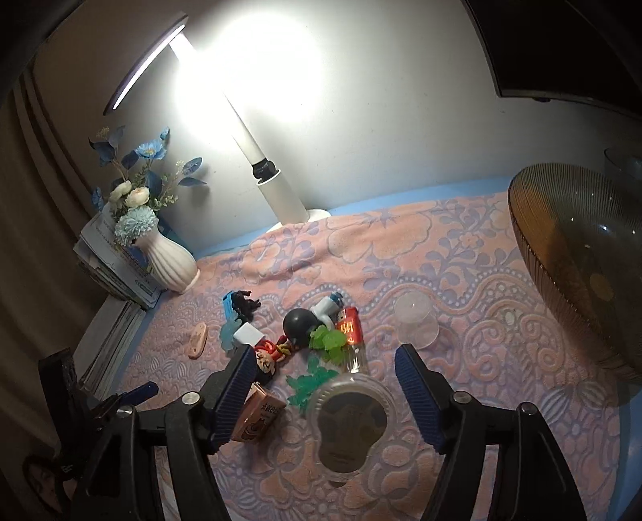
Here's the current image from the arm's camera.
Q: How far is the surface at (340, 287) from me, looking through this camera? Round it. Write numbers in words.
A: twenty-nine centimetres
Q: How far is the surface at (371, 298) from me, looking through this camera? Round it. Write numbers in words.
A: twenty-six centimetres
Q: How far is the surface at (344, 153) from me, looking through this camera? Round it. Write numbers in words.
A: thirty-seven centimetres
